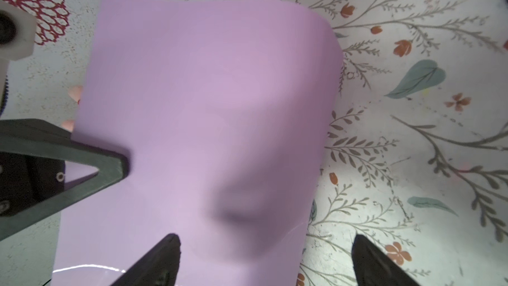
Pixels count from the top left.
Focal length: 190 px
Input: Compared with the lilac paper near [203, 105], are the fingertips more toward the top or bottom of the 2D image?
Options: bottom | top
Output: bottom
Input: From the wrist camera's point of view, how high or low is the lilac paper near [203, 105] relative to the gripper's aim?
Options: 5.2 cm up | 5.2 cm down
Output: 5.2 cm up
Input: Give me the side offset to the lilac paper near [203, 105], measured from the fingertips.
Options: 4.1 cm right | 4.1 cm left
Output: 4.1 cm left
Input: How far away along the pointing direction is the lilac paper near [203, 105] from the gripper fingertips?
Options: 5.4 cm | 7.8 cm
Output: 5.4 cm
